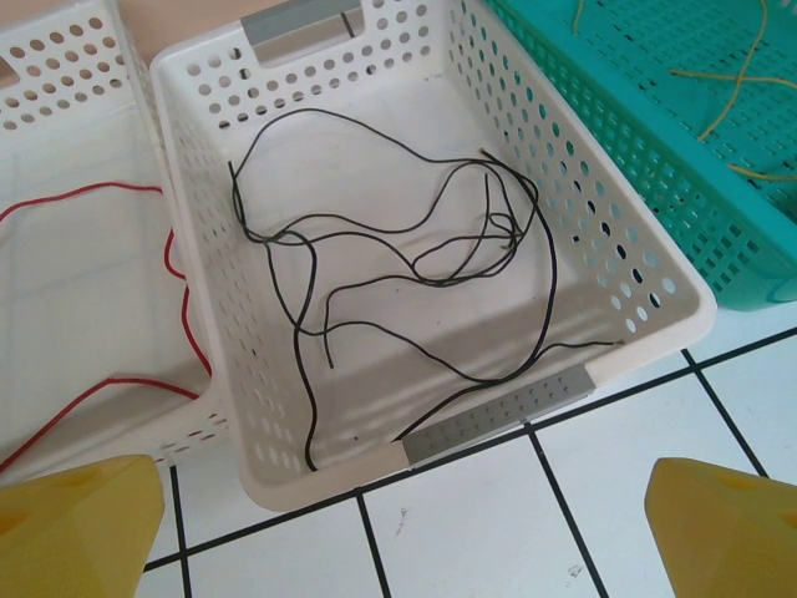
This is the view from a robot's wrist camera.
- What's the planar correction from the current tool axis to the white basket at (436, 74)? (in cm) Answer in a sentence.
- To line the gripper up with the white basket at (436, 74) in its own frame, it should move 2.8 cm to the right and 6.1 cm up.
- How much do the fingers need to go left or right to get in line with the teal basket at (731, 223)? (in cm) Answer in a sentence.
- The arm's lateral step to align the jaws with the teal basket at (731, 223) is 14.6 cm to the right.
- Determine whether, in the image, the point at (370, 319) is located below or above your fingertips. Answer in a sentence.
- The point at (370, 319) appears above the fingertips in the image.
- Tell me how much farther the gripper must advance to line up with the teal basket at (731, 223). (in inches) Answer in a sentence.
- To be level with the teal basket at (731, 223), the gripper must still advance 5.5 in.
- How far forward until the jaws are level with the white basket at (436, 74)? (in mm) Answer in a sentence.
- Along the tool axis, the white basket at (436, 74) sits beyond the tool tip by 354 mm.
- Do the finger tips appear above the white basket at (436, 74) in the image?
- No.
